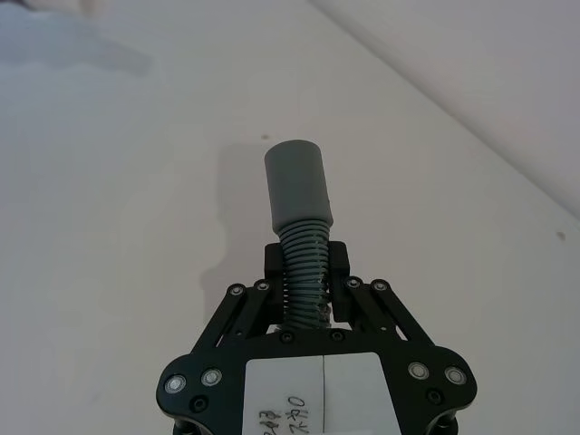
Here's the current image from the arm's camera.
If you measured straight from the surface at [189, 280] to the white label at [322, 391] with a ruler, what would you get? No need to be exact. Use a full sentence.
The direct distance between the surface at [189, 280] and the white label at [322, 391] works out to 135 mm.

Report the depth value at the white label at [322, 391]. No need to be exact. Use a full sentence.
The range from the camera to the white label at [322, 391] is 98 mm.

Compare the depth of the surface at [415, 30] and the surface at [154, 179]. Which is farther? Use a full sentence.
Of the surface at [415, 30] and the surface at [154, 179], the camera is farther from the surface at [415, 30].

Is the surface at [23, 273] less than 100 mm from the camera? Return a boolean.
false

